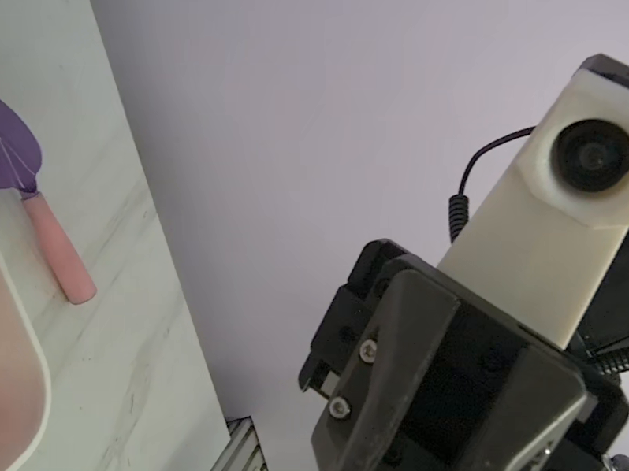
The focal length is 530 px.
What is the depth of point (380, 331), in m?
0.162
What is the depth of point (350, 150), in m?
0.718
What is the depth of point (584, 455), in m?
0.179
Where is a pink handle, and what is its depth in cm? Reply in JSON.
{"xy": [64, 261], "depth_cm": 47.7}
